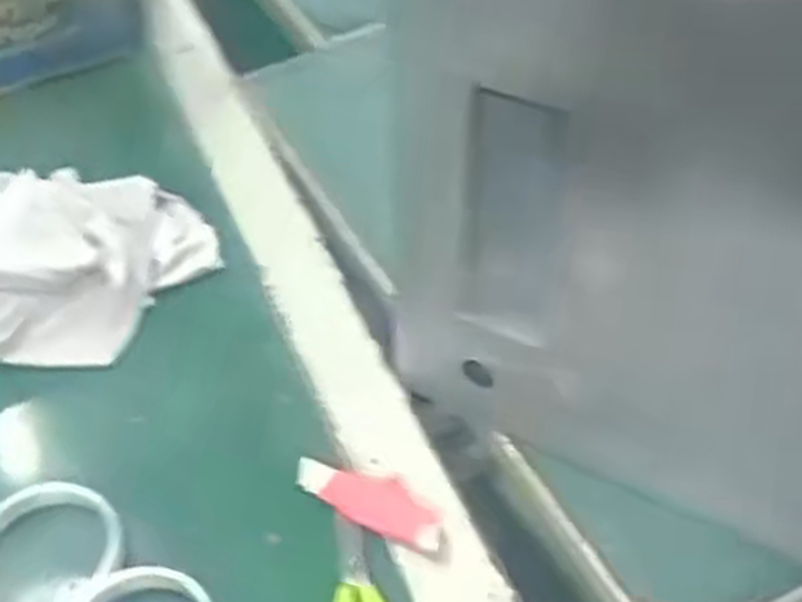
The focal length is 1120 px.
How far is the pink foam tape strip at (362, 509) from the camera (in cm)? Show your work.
Endpoints: (299, 463), (442, 535)
Actual size ≈ 8.9 cm
Apparent size = √((442 - 299)² + (535 - 463)²) = 160 px
Distance = focal length · actual size / apparent size = 1120 · 8.9 / 160 = 62.3 cm
